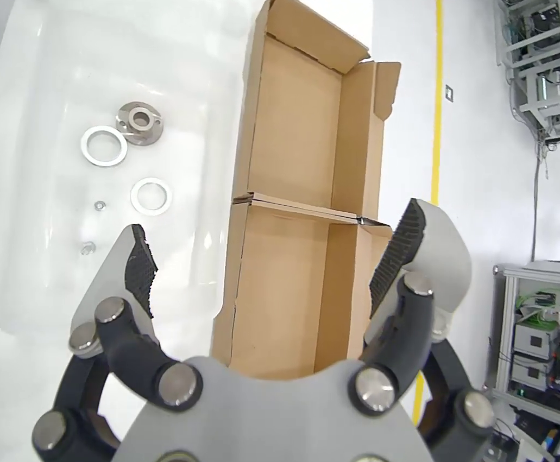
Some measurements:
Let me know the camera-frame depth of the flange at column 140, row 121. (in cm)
32 cm
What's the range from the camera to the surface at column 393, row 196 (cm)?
169 cm
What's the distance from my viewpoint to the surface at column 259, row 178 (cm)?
42 cm
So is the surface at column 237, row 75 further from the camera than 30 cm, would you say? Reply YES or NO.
YES
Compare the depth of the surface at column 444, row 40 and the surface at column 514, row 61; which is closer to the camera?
The surface at column 444, row 40
